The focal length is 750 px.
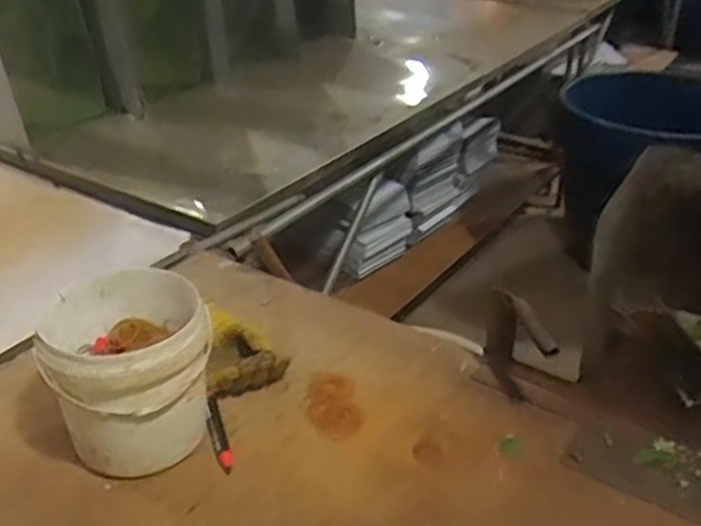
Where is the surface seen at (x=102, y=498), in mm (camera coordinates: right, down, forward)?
(-258, 245, 787)

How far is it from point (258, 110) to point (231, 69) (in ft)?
0.385

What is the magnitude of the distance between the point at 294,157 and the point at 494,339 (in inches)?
33.32

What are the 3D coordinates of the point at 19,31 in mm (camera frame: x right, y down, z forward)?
(-730, -511, 1673)

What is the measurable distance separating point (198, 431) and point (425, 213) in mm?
1360

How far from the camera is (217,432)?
0.859 metres

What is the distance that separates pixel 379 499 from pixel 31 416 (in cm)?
41.1

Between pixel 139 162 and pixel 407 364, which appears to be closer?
pixel 407 364

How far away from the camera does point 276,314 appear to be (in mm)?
1071

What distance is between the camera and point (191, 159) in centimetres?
154.3

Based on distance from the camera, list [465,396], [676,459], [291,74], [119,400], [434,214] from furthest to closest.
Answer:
[434,214], [291,74], [465,396], [676,459], [119,400]

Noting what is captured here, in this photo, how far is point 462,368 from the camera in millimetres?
945

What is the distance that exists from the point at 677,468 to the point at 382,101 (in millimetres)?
1040

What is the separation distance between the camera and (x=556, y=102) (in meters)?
2.412

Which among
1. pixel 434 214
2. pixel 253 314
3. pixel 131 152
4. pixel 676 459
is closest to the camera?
pixel 676 459

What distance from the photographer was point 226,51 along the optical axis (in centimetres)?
176.7

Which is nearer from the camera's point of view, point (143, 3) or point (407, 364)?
point (407, 364)

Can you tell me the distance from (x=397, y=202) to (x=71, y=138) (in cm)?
84.9

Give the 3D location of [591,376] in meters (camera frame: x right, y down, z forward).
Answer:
(0.283, 0.133, 0.874)

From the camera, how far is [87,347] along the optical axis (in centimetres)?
86.5

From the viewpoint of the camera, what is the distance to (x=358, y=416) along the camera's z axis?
0.886 meters

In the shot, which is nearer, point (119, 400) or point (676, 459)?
point (119, 400)

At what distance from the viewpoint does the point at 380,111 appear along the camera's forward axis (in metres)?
1.607
